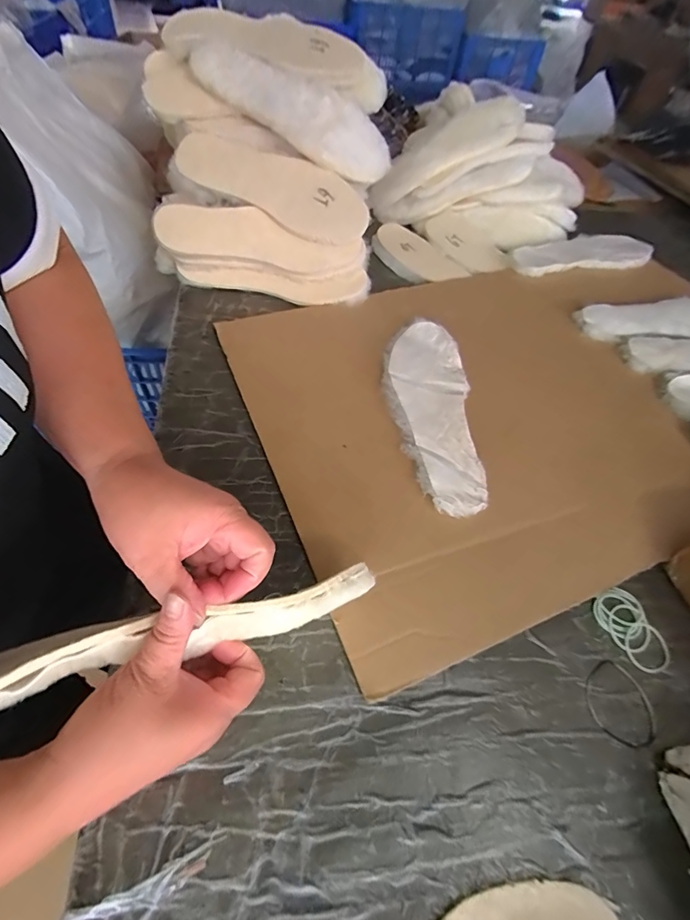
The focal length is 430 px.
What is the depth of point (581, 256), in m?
0.757
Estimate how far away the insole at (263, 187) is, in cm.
59.7
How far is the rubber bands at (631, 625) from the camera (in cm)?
40.2
